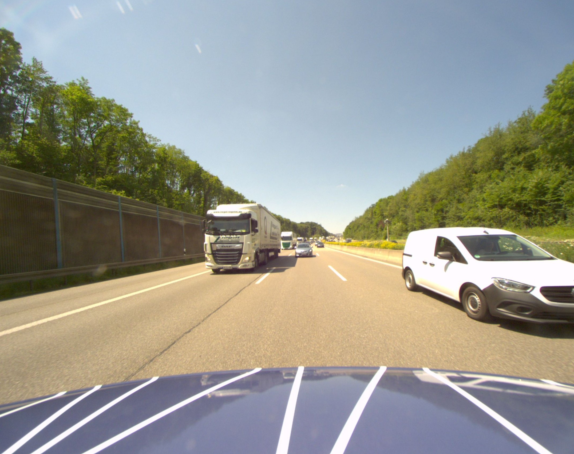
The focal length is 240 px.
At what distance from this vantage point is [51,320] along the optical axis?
603 cm

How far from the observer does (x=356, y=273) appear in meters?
11.7

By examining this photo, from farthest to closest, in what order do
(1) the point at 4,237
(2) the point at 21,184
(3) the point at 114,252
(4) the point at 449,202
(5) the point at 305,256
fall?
1. (4) the point at 449,202
2. (5) the point at 305,256
3. (3) the point at 114,252
4. (2) the point at 21,184
5. (1) the point at 4,237

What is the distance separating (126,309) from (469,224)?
180 ft

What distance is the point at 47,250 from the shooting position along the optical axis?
11.7m

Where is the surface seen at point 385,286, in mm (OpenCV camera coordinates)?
(3533, 2138, 8282)

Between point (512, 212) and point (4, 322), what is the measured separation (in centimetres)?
4989

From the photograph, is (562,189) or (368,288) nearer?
(368,288)

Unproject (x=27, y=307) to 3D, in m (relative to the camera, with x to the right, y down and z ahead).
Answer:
(-7.68, 2.44, 7.56)

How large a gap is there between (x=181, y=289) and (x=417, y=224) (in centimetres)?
8069

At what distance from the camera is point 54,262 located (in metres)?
11.9

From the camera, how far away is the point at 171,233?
21934 millimetres

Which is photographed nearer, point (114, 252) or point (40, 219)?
point (40, 219)

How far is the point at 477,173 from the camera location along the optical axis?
5557cm

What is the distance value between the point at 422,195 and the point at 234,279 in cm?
7472

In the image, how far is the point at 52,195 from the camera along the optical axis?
486 inches

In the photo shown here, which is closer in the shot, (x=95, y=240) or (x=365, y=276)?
(x=365, y=276)

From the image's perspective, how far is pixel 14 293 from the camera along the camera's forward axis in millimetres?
9354

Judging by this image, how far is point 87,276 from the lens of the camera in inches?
504

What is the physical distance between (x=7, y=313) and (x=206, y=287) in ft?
17.3

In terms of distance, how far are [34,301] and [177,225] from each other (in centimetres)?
1490

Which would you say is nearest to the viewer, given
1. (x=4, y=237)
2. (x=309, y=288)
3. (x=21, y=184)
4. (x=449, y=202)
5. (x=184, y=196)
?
(x=309, y=288)

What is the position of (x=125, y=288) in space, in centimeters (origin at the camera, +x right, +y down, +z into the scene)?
(-647, 254, 1009)
